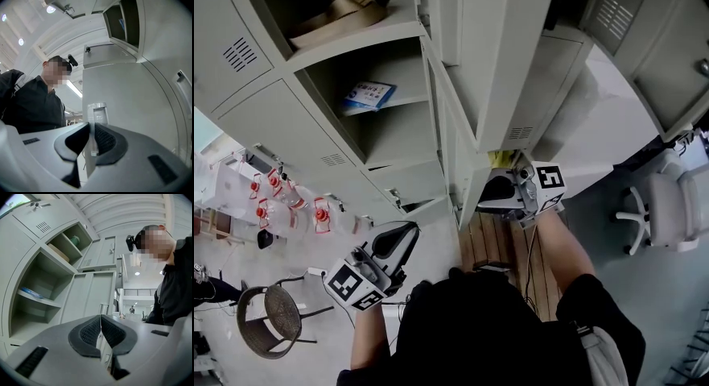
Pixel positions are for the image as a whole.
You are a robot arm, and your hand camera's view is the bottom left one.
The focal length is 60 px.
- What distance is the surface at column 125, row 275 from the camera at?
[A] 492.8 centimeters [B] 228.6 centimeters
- A
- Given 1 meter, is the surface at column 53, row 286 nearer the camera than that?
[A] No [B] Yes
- B
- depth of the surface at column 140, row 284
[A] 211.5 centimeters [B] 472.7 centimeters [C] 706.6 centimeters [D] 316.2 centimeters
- B
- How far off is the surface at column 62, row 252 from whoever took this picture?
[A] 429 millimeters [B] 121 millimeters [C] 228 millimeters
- A
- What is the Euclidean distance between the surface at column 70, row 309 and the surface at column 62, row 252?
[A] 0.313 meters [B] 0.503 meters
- B
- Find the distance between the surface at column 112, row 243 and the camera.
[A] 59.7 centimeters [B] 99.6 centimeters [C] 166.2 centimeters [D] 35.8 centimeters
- D
